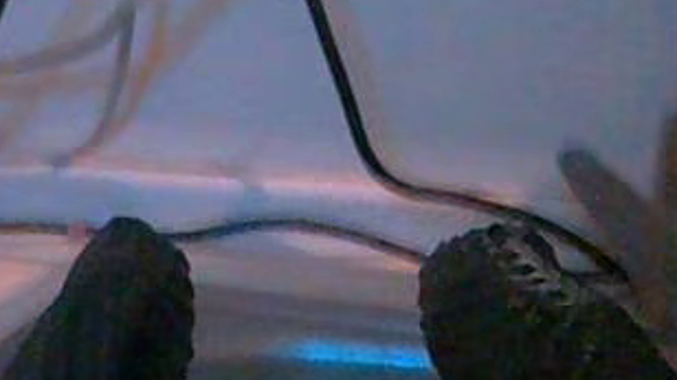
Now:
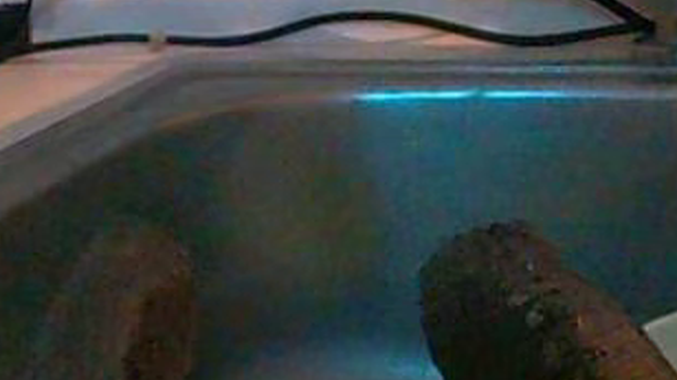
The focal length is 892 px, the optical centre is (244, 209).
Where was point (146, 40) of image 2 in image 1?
[63, 231]
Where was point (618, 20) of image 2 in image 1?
[599, 269]
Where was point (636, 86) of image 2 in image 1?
hidden
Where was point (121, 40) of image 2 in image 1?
[36, 230]
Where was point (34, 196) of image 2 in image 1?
out of view
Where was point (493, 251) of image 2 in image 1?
on the gripper
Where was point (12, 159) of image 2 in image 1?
out of view
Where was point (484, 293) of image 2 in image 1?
on the gripper
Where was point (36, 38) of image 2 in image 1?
out of view
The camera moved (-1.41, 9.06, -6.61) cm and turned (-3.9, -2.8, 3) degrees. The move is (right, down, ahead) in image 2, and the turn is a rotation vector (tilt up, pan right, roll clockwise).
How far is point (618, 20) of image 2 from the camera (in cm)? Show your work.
Same point in image 1: (599, 269)
Lens distortion: small
With the camera's turn undone = (599, 269) rotated by (3.9, 2.8, -3) degrees = (651, 189)
Disparity in y = 189 - 20 = 169 px
Pixels from centre = 189 - 209 = -20 px
Depth = (focal length * move down - pixels from centre * move ahead) / disparity = (892 * 9.06 - (-20) * (-6.61)) / 169 = (8081.52 - 132.2) / 169 = 7949.32 / 169 = 47.0 cm
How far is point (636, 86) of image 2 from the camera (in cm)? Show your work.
Same point in image 1: hidden, so can't triangulate
Estimated depth: about 42.1 cm
